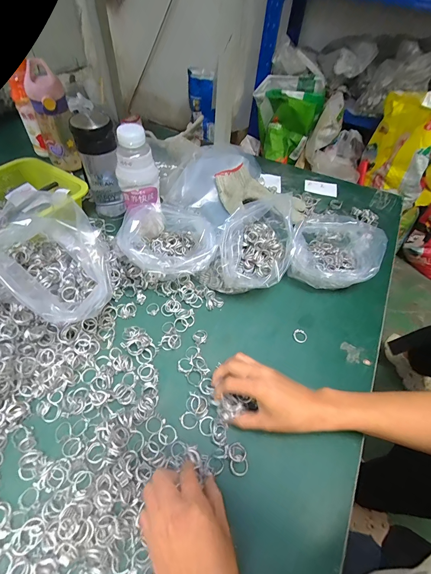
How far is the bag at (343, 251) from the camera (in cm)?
50.3
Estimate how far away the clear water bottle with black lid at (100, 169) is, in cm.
53.3
